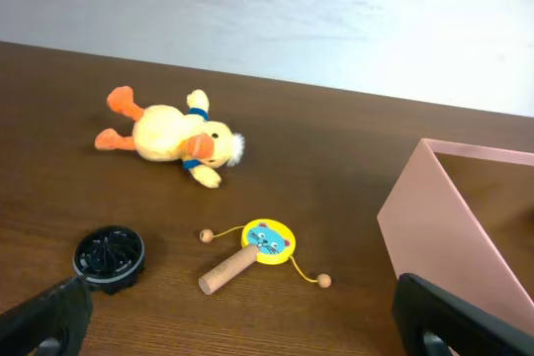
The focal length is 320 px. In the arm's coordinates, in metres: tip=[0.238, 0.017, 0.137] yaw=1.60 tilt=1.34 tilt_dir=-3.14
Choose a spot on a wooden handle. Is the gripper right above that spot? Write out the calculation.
Wooden handle: at (222, 273)
Spot straight below the gripper: below the image
Gap right in the image ~ -0.001 m
Gap up in the image ~ 0.093 m
Image right, in the arm's axes = (cos(yaw), sin(yaw)) = (cos(1.60), sin(1.60)) = (-0.029, 1.000)
Image up, in the arm's axes = (-sin(yaw), cos(yaw)) = (-1.000, -0.029)
Move = gap right * image right + gap up * image up = -0.001 * (-0.029, 1.000) + 0.093 * (-1.000, -0.029) = (-0.093, -0.004) m
Goal = tip + move = (0.238, 0.017) + (-0.093, -0.004) = (0.145, 0.013) m
Length of the move = sqrt((-0.093)**2 + (-0.004)**2) = 0.093 m
Lined up (within 0.02 m)? 0.093 >= 0.02, so no
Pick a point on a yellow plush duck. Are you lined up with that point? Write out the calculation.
Yellow plush duck: at (174, 136)
Spot straight below the gripper: below the image
Gap right in the image ~ -0.062 m
Gap up in the image ~ 0.234 m
Image right, in the arm's axes = (cos(yaw), sin(yaw)) = (cos(1.60), sin(1.60)) = (-0.029, 1.000)
Image up, in the arm's axes = (-sin(yaw), cos(yaw)) = (-1.000, -0.029)
Move = gap right * image right + gap up * image up = -0.062 * (-0.029, 1.000) + 0.234 * (-1.000, -0.029) = (-0.232, -0.069) m
Goal = tip + move = (0.238, 0.017) + (-0.232, -0.069) = (0.006, -0.052) m
Length of the move = sqrt((-0.232)**2 + (-0.069)**2) = 0.242 m
Lined up (within 0.02 m)? 0.242 >= 0.02, so no
